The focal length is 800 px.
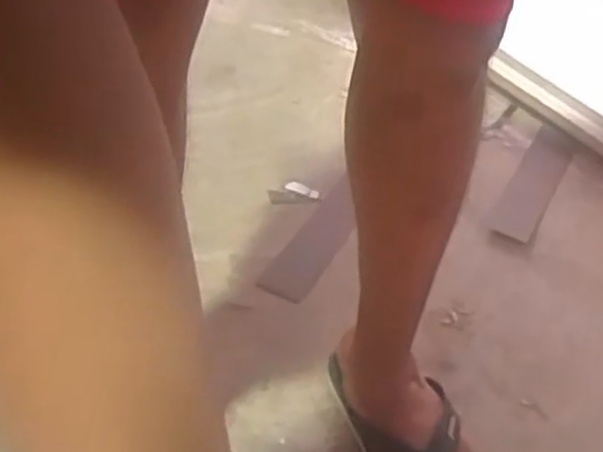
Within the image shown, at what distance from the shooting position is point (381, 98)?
60.1 cm

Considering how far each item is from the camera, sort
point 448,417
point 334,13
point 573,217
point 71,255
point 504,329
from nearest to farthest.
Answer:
point 71,255, point 448,417, point 504,329, point 573,217, point 334,13

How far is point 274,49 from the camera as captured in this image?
4.588ft

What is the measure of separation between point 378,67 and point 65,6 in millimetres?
350

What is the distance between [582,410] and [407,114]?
0.461 meters

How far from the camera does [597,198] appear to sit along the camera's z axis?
3.645 ft

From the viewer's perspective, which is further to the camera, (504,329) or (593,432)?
(504,329)

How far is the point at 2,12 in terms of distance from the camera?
0.820ft

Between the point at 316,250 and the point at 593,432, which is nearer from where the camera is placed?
the point at 593,432

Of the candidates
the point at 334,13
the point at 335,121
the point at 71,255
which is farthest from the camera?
the point at 334,13

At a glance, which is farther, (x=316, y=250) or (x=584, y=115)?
(x=584, y=115)

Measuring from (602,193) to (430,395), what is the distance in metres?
0.502

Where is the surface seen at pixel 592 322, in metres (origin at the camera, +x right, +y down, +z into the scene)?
(0.357, 0.119, 0.966)

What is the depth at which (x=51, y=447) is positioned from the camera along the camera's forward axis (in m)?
0.231

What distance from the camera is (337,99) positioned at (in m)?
1.238

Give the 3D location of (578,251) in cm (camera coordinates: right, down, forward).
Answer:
(36.9, 3.4, 104.6)

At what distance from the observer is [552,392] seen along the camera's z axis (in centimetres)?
89.7

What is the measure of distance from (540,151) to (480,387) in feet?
1.524

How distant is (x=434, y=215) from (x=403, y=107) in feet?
0.324

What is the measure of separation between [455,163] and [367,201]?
0.082m

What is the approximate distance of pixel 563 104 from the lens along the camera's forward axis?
4.080 feet

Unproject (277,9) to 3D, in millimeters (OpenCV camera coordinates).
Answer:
(-49, -440, 1621)

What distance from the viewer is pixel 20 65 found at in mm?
251
